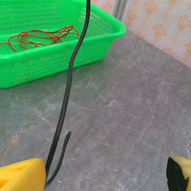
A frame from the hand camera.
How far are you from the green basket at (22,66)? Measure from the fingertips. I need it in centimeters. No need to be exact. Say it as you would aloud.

thirty-one centimetres

